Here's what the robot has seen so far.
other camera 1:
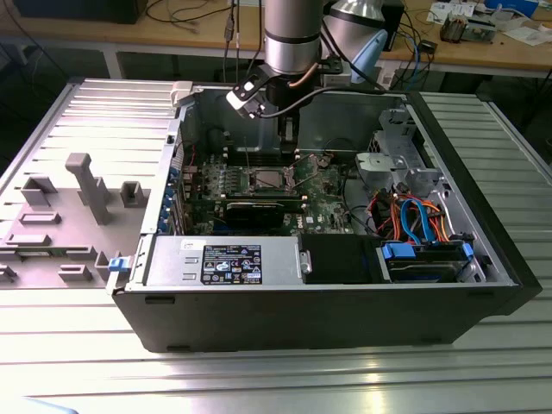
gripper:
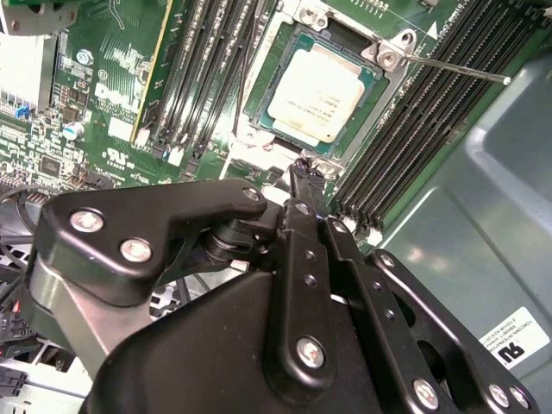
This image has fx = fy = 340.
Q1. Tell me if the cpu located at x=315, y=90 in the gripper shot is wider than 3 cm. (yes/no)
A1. yes

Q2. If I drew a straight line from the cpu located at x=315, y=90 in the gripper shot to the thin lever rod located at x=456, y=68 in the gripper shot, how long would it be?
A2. 6.9 cm

